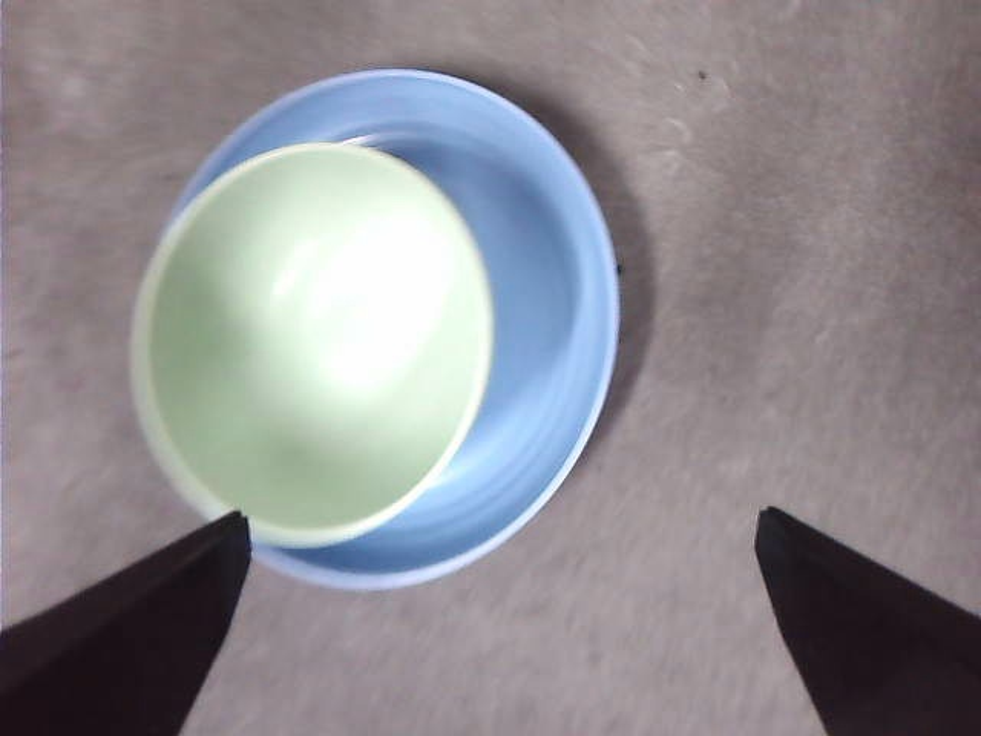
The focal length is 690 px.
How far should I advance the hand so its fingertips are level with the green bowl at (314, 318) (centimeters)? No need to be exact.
17 centimeters

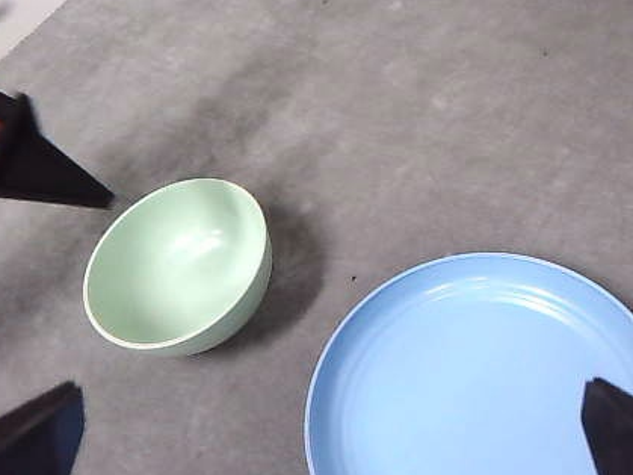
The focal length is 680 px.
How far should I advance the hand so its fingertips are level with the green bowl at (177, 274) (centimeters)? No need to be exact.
37 centimeters

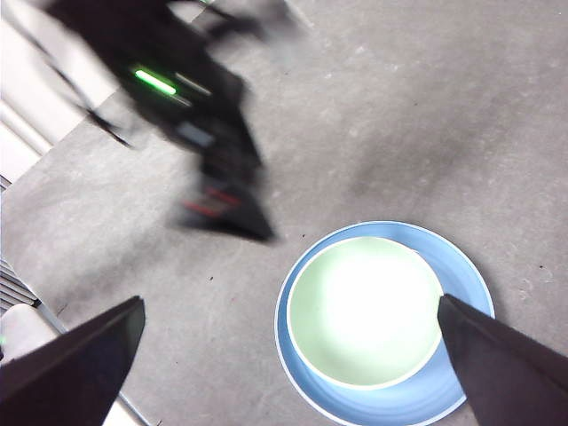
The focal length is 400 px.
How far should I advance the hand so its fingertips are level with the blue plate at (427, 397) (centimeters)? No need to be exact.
15 centimeters

